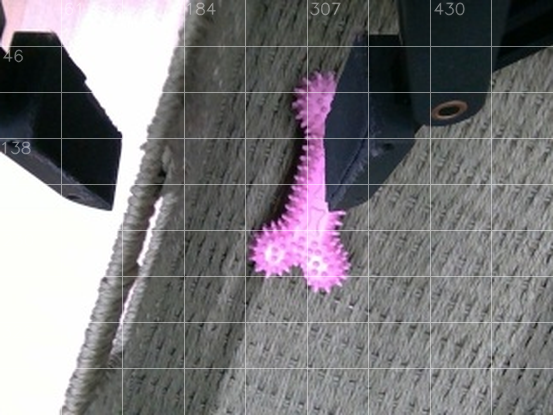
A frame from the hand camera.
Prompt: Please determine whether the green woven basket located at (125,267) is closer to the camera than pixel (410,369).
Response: yes

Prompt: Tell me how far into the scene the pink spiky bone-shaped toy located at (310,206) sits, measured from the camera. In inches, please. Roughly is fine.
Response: 8in

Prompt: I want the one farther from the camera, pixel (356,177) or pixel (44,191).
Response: pixel (44,191)

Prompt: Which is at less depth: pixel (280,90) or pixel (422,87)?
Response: pixel (422,87)

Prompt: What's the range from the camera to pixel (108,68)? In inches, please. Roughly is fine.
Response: 9in

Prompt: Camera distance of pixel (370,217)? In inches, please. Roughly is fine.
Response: 9in

